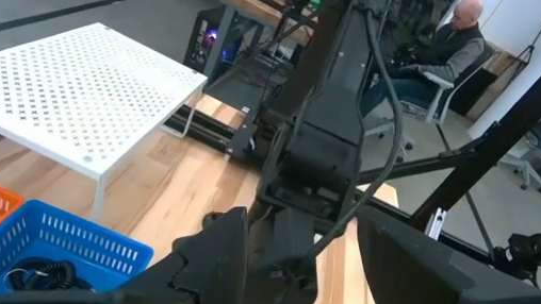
### If we only count the gripper's forward direction, how far is the blue basket at pixel (43, 232) from the fingertips?
10 inches

### Right or left: which way to slide the gripper toward the blue basket at pixel (43, 232)?
Left

